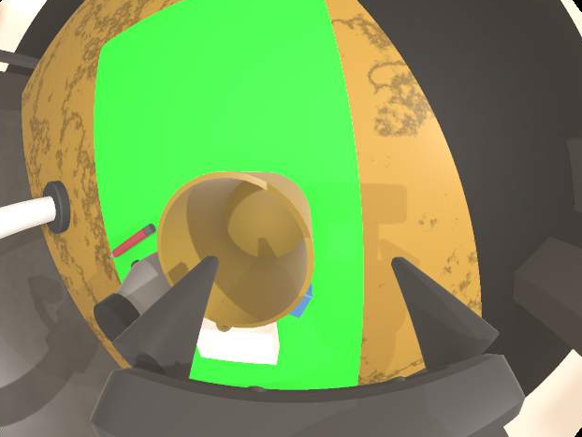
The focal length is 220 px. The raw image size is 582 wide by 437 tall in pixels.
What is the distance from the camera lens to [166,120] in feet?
0.657

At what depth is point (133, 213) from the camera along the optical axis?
0.737 feet

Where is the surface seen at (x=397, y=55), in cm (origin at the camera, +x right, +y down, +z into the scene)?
(11.0, -16.8, 17.1)

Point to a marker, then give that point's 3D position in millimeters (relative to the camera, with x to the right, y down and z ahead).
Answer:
[133, 240], at (-187, 26, 219)

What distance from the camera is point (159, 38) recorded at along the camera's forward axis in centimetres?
17.9

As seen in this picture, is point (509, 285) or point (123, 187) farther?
point (509, 285)

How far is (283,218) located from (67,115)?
1.283 ft

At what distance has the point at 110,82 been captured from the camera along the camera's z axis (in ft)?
0.631

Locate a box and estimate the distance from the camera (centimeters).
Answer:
(240,343), 20.9 centimeters

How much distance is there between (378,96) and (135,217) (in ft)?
0.981

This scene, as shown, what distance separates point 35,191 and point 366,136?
60.0 cm

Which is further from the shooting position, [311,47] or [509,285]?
[509,285]

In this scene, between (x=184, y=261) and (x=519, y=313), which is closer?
(x=184, y=261)

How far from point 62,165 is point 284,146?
0.370 metres

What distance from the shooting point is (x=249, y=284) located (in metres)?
0.164

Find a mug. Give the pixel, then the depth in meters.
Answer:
(241, 243), 0.217 meters

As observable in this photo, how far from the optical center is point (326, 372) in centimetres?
25.1

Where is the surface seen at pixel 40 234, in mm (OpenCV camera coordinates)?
(-585, 36, 285)

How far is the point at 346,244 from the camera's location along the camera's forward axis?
21.4 centimetres

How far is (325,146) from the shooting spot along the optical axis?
19.7cm
